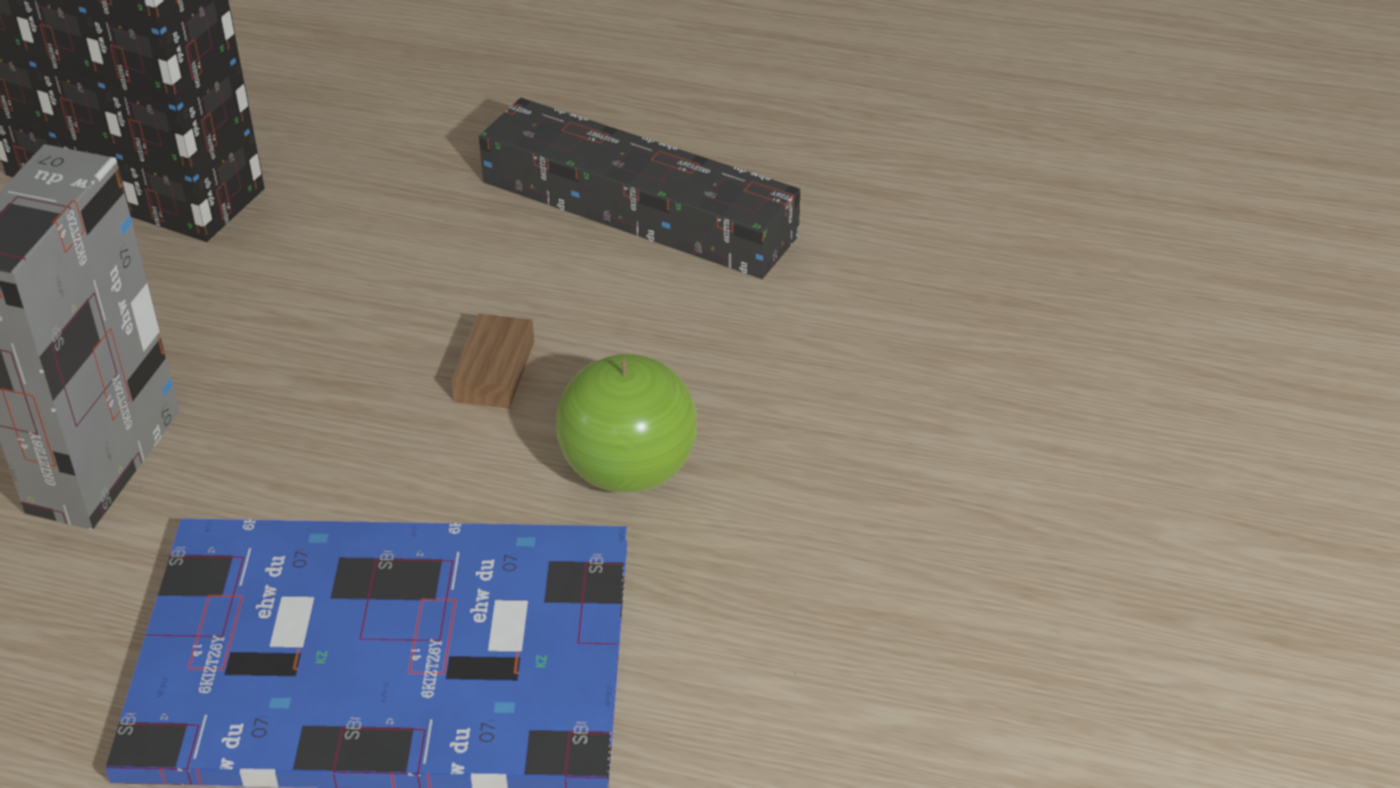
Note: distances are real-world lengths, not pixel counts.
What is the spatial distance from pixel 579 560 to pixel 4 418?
0.293 meters

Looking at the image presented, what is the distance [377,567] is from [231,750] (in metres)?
0.124

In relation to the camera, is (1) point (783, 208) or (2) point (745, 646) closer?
(2) point (745, 646)

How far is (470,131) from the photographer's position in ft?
4.235

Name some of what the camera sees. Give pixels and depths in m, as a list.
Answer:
- box (76, 339): 0.981 m

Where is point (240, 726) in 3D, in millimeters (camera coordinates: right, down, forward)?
(-212, 154, 926)

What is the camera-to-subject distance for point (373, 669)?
0.950 m

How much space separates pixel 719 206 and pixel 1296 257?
13.56 inches

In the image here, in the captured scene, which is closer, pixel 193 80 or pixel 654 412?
pixel 654 412

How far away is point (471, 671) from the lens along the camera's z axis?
3.113 feet

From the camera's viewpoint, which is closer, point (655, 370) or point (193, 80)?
point (655, 370)

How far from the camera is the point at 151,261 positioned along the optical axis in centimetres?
119.6

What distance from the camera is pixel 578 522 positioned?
103.6 cm

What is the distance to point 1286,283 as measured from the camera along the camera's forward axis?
117.3 centimetres

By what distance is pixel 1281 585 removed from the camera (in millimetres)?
1000

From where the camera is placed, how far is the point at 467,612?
0.976 meters

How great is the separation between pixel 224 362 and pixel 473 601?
24.6 cm

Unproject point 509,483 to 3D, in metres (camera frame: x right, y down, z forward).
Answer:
(-0.100, 0.047, 1.057)
